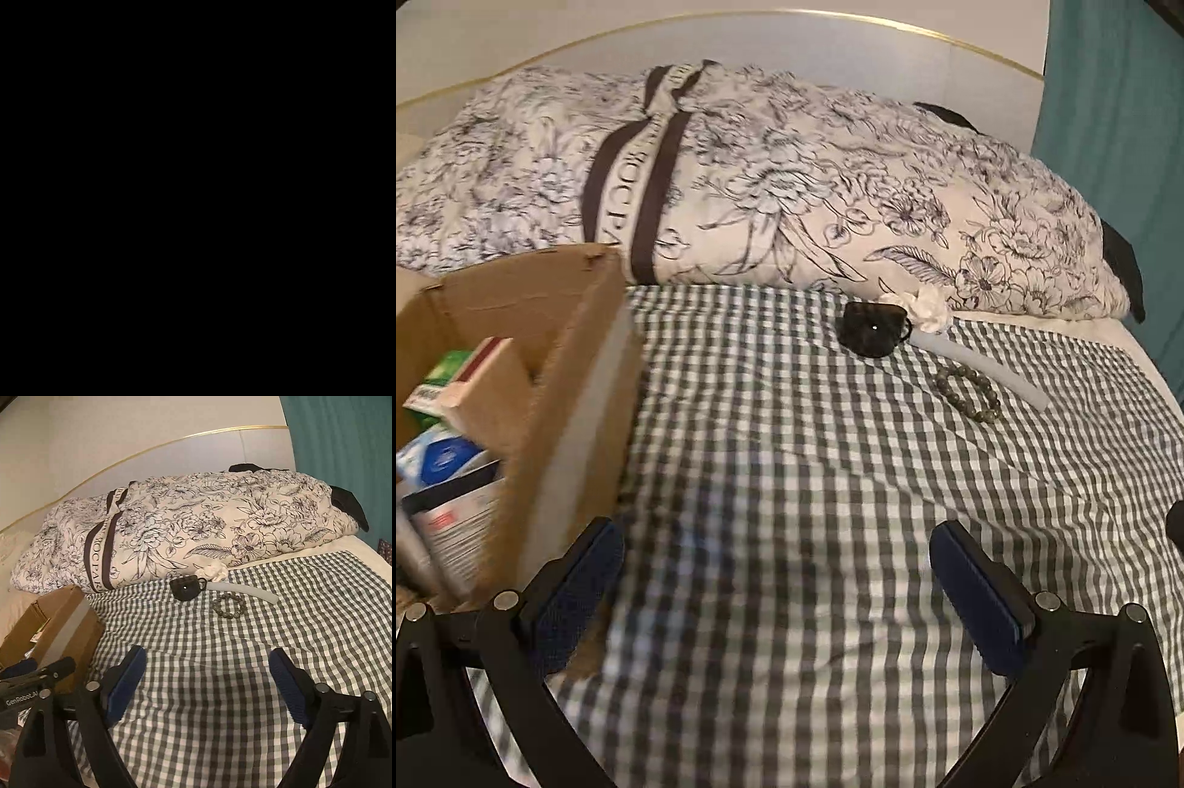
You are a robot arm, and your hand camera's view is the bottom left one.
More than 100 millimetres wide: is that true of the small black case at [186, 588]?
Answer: no
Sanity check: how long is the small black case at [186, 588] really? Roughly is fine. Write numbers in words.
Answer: ninety-six millimetres
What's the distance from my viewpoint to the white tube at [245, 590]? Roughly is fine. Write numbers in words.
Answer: four hundred twenty-seven millimetres
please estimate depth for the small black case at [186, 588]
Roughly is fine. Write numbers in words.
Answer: four hundred fifty-two millimetres
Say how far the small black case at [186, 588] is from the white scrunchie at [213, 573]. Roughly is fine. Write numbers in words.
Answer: eighty-one millimetres
